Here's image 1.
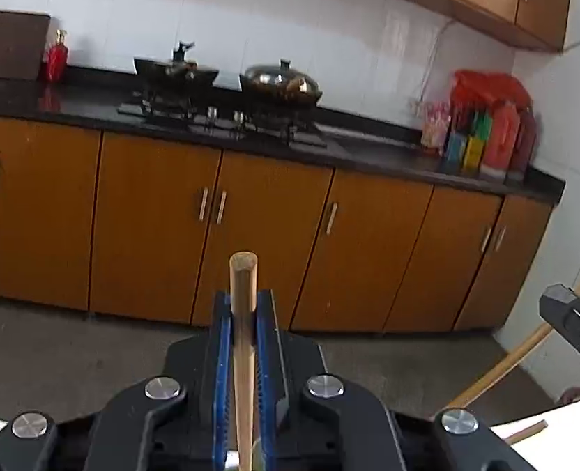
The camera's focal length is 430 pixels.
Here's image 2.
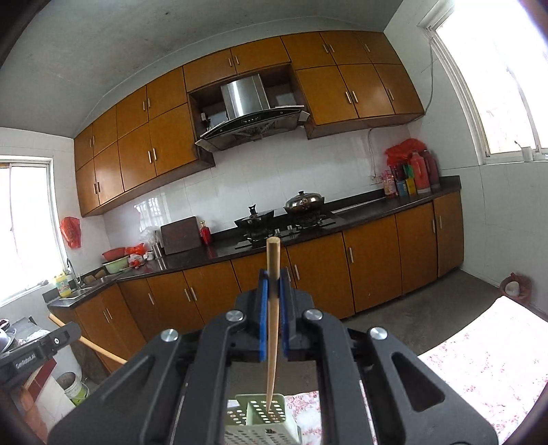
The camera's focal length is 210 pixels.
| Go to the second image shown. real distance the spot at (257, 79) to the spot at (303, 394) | 1.94m |
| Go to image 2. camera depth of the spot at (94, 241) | 1.77m |
